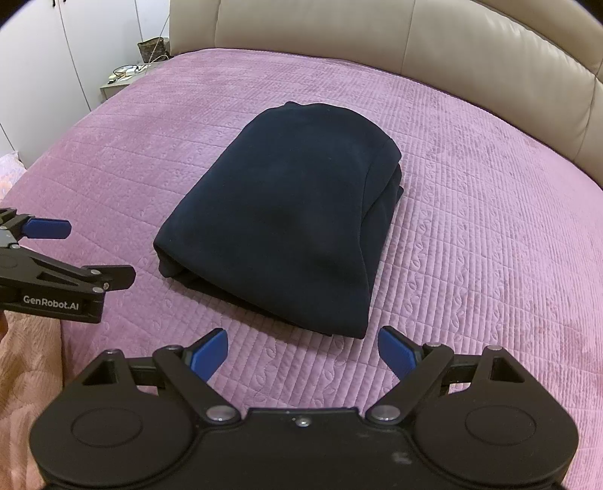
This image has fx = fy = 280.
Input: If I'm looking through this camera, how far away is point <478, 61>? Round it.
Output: Approximately 53 cm.
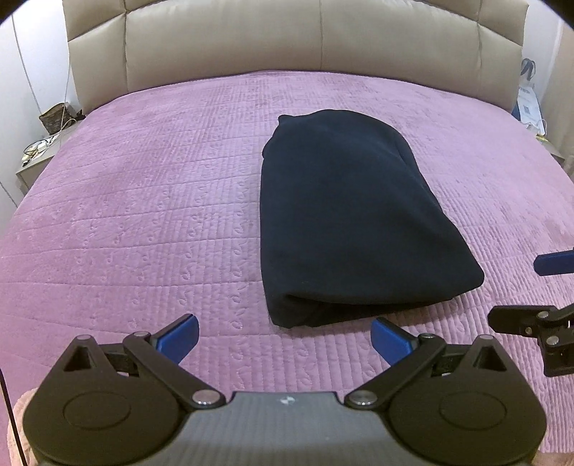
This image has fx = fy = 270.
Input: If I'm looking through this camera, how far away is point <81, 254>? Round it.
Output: Approximately 36 cm.
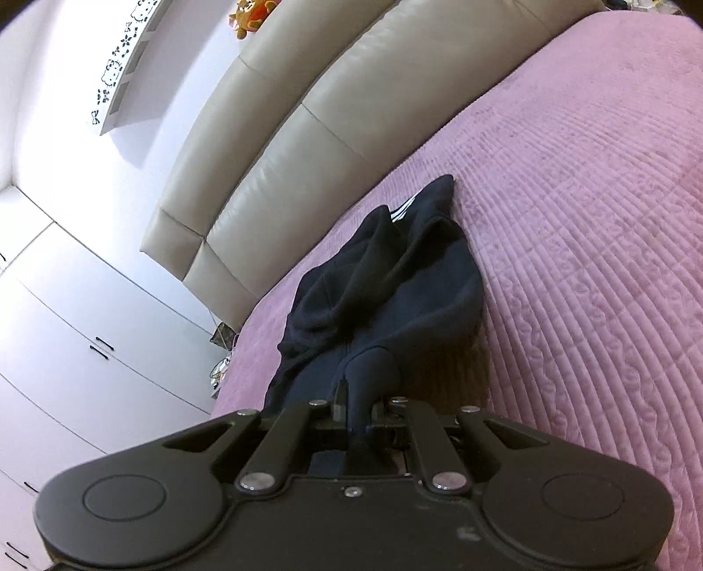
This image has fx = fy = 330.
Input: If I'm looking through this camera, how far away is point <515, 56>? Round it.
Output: Approximately 60 cm.
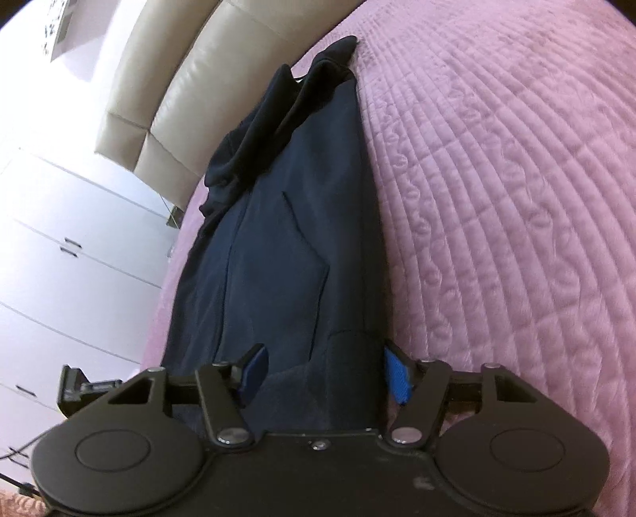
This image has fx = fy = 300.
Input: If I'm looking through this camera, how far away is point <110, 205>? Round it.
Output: Approximately 155 cm.
